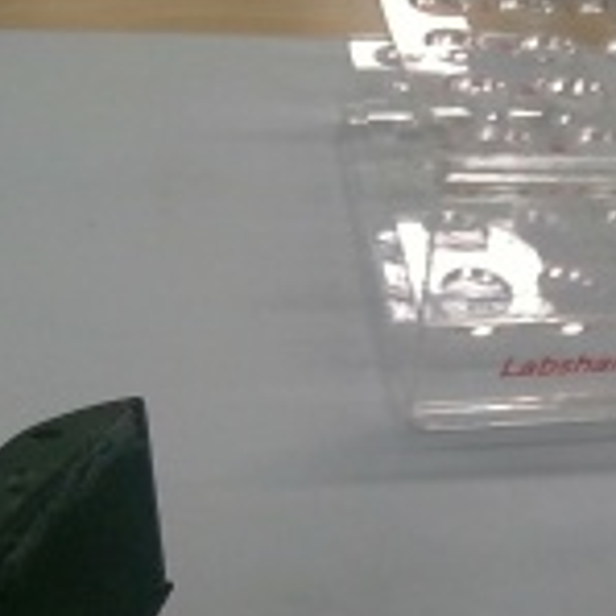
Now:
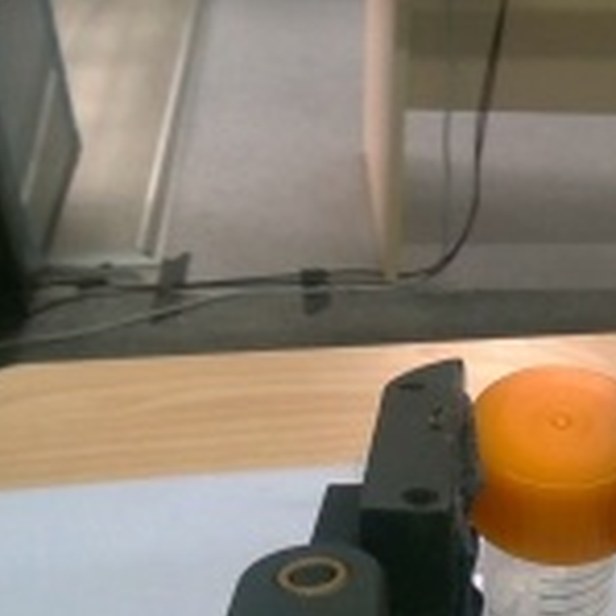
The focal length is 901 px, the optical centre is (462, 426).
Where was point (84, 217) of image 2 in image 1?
hidden
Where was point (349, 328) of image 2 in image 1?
hidden
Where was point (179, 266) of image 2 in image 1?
hidden
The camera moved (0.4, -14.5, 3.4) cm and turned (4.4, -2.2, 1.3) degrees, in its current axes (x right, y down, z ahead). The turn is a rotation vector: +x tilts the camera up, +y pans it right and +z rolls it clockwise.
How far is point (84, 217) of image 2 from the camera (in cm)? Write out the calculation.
Same point in image 1: hidden, so can't triangulate
Depth: about 175.1 cm
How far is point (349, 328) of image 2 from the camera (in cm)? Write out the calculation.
Same point in image 1: hidden, so can't triangulate
Depth: about 151.7 cm
